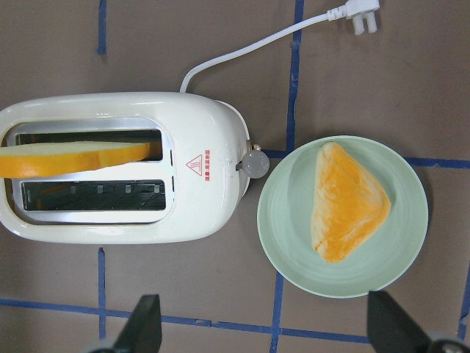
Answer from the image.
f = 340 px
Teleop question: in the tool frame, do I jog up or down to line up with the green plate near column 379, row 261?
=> Down
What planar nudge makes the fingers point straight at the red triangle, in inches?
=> Left: 1.8 inches, up: 2.1 inches
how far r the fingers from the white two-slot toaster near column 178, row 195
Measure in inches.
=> ~5.6 inches
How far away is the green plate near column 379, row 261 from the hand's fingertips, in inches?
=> ~12.3 inches
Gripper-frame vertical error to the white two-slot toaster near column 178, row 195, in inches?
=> Up: 1.1 inches
